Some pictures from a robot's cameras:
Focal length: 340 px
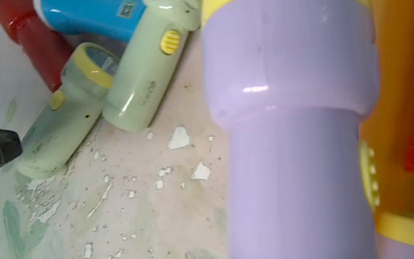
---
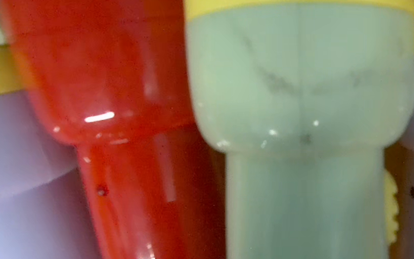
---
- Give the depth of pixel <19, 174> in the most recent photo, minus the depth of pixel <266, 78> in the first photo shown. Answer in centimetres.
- 3.1 cm
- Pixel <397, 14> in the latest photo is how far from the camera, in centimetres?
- Around 5.8 cm
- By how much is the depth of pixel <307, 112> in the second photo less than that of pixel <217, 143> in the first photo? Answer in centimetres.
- 21.4 cm
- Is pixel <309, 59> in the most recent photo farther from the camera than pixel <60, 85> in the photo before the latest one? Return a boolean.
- False
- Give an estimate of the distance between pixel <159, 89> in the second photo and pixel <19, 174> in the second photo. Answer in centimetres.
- Around 4.6 cm
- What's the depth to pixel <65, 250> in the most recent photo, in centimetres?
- Around 10.7 cm
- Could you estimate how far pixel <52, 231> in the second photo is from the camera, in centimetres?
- Around 10.6 cm
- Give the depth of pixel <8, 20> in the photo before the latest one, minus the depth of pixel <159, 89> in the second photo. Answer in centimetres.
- 31.8 cm
